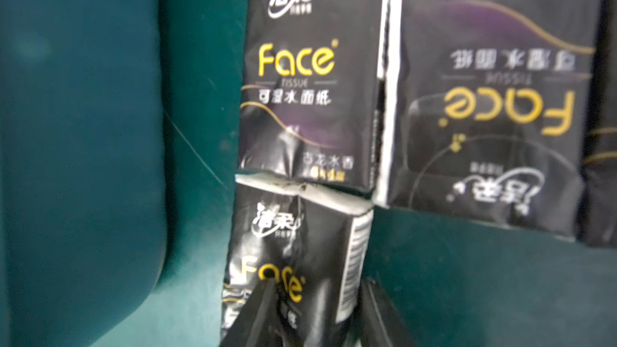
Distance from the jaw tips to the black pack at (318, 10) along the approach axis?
27 millimeters
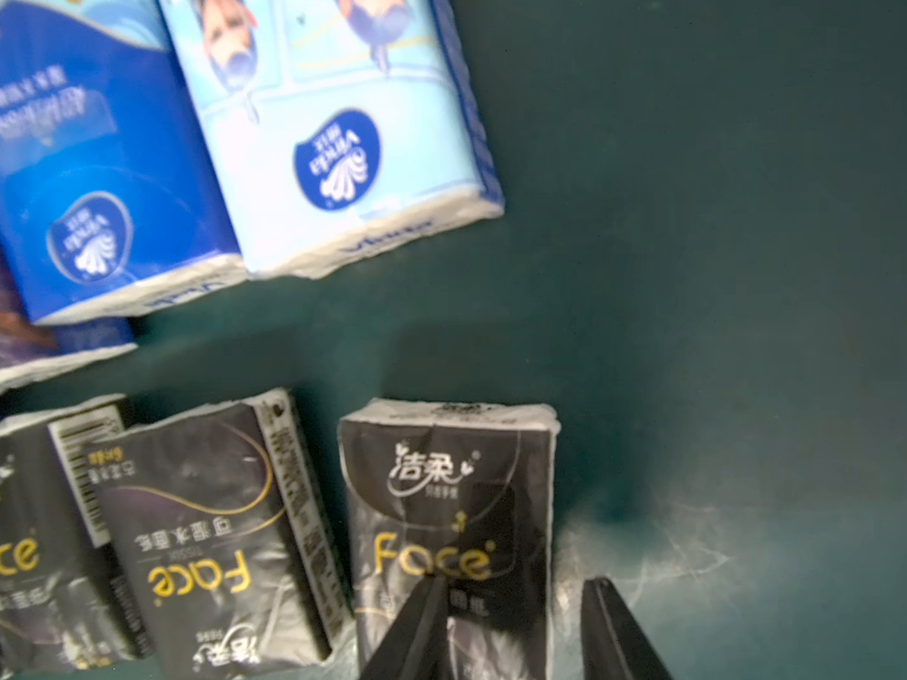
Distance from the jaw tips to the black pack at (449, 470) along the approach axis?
10 millimeters
